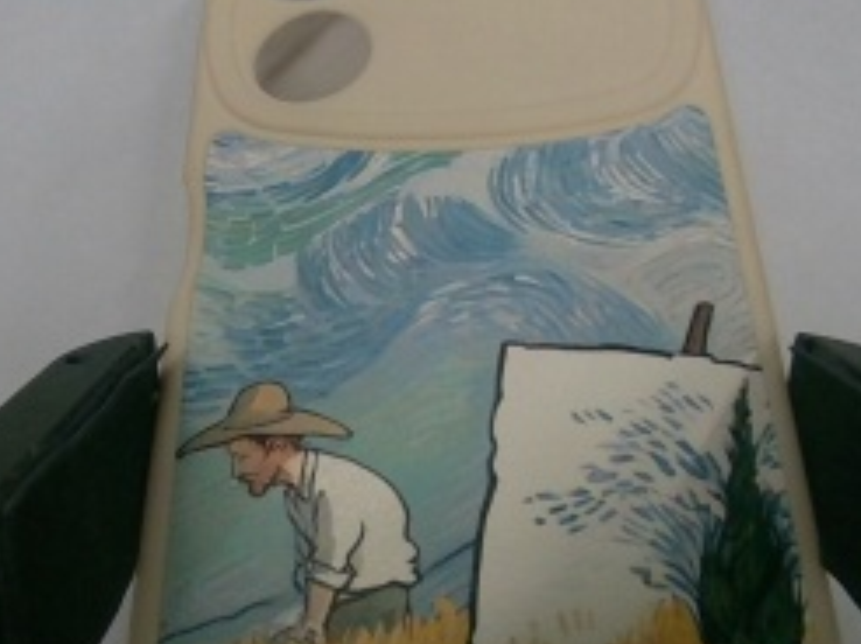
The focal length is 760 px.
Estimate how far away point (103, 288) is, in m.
0.126
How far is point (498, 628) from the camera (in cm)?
7.4
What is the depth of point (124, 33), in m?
0.147
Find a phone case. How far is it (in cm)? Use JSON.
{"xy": [477, 547], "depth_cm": 7.8}
